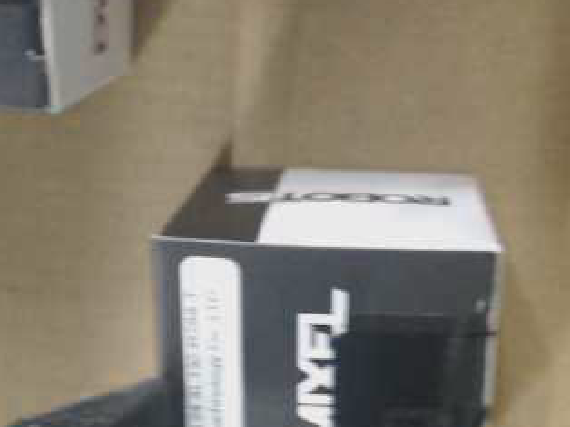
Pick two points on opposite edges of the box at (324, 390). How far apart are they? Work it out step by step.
True size ~ 4.4 cm
Endpoints: (184, 390), (489, 390)
Size in pixels = 489 - 184 = 305 px
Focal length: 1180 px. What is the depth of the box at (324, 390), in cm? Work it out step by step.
Depth = focal length * true size / size in pixels = 1180 * 4.4 / 305 = 17.0 cm
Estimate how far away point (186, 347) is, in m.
0.17
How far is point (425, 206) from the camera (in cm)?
18.9
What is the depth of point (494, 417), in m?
0.23
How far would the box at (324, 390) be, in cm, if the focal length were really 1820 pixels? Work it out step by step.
Depth = focal length * true size / size in pixels = 1820 * 4.4 / 305 = 26.3 cm
